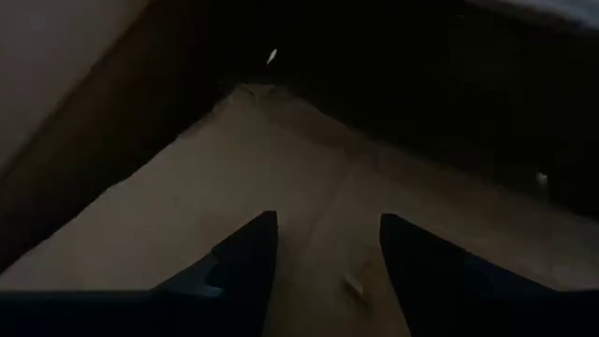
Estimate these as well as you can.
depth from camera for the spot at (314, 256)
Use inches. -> 4.9
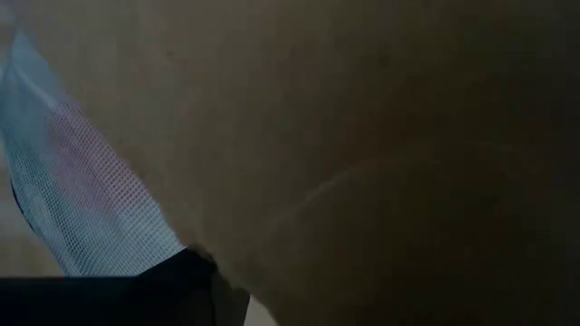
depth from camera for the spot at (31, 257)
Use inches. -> 11.3
